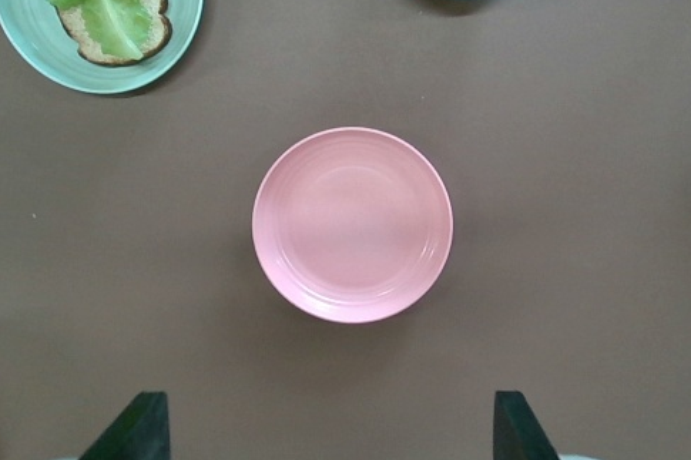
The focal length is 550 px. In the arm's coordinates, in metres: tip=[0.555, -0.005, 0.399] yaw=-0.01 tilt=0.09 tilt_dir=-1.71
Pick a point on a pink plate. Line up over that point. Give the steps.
Pink plate: at (352, 214)
Where the gripper would land: (362, 187)
Offset right in the picture ≈ -0.011 m
Offset up in the picture ≈ -0.028 m
Picture right, in the arm's axes = (cos(yaw), sin(yaw)) = (cos(-0.01), sin(-0.01)) = (1.000, -0.010)
Picture up, in the arm's axes = (-sin(yaw), cos(yaw)) = (0.010, 1.000)
Move = offset right × picture right + offset up × picture up = -0.011 × (1.000, -0.010) + (-0.028) × (0.010, 1.000) = (-0.011, -0.028) m
New position = tip + move = (0.555, -0.005) + (-0.011, -0.028) = (0.544, -0.033) m
Distance to move = √((-0.011)² + (-0.028)²) = 0.030 m
Lined up before the move (within 0.02 m)? 0.030 ≥ 0.02, so no
